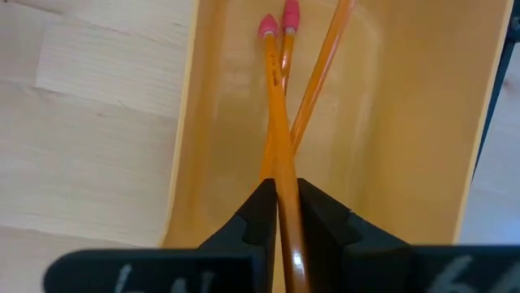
### Assuming they are the same real size, which would fill more of this camera's frame, the orange pencil near (293, 247) or the red eraser near (268, 28)?
the orange pencil

### If the only one of the red eraser near (268, 28) and the orange pencil near (293, 247) left unmoved is the one nearest the lens, is the red eraser near (268, 28) left unmoved?
no

